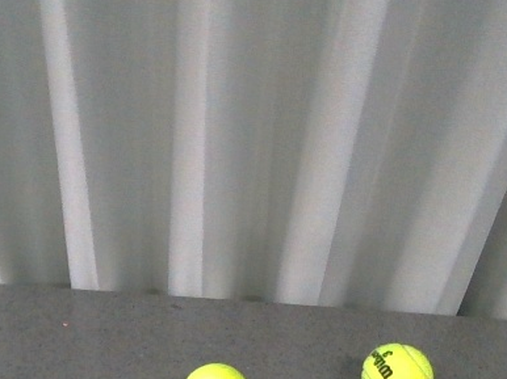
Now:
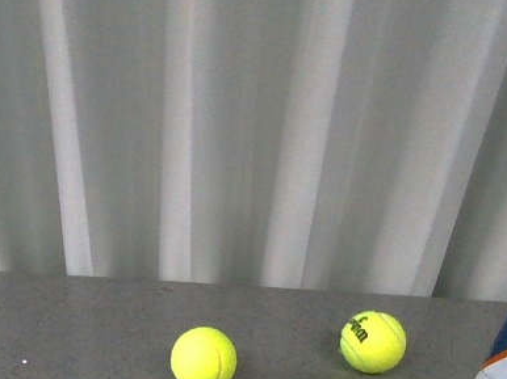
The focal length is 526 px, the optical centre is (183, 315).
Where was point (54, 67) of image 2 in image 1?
[56, 73]
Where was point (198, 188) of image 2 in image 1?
[212, 202]
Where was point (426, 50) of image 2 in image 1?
[464, 56]
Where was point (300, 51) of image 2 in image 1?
[325, 57]
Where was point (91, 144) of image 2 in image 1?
[96, 155]
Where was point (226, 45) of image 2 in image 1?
[245, 49]
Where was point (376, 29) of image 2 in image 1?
[410, 33]
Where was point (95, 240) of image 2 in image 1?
[101, 254]
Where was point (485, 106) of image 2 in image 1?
out of view
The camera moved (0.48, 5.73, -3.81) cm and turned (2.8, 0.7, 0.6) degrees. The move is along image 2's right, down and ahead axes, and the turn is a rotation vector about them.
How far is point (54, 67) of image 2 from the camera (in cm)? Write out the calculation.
Same point in image 1: (56, 73)
Lens distortion: small
Without the rotation = (56, 73) rotated by (-2.8, -0.7, -0.6) degrees = (50, 104)
Shift in y = 104 - 67 = 37 px
Pixels from centre = 104 - 315 = -211 px
Depth = (focal length · move down - pixels from centre · move ahead) / shift = (526 · 5.73 - (-211) · (-3.81)) / 37 = (3013.98 - 803.91) / 37 = 2210.07 / 37 = 59.7 cm
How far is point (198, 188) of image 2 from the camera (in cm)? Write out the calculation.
Same point in image 1: (212, 202)
Lens distortion: small
Without the rotation = (212, 202) rotated by (-2.8, -0.7, -0.6) degrees = (204, 228)
Shift in y = 228 - 188 = 40 px
Pixels from centre = 228 - 315 = -87 px
Depth = (focal length · move down - pixels from centre · move ahead) / shift = (526 · 5.73 - (-87) · (-3.81)) / 40 = (3013.98 - 331.47) / 40 = 2682.51 / 40 = 67.1 cm
